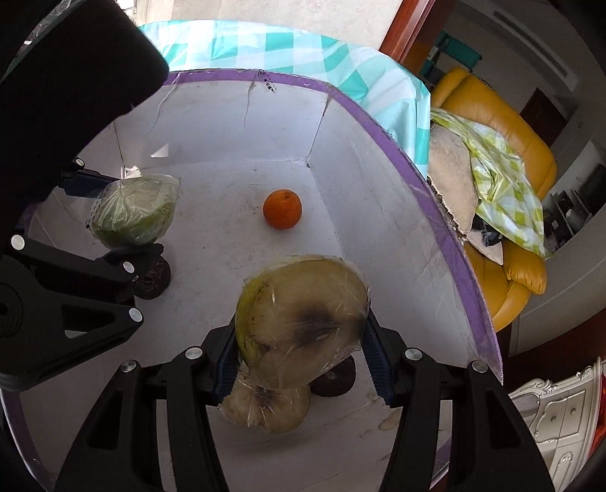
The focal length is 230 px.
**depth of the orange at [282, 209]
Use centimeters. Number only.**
20.9

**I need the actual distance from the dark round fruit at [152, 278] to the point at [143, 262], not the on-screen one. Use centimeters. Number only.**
4.2

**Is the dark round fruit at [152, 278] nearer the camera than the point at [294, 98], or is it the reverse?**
dark round fruit at [152, 278]

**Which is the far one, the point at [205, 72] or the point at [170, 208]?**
point at [205, 72]

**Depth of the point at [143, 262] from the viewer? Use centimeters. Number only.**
11.4

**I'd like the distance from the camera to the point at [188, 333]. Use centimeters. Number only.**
15.8

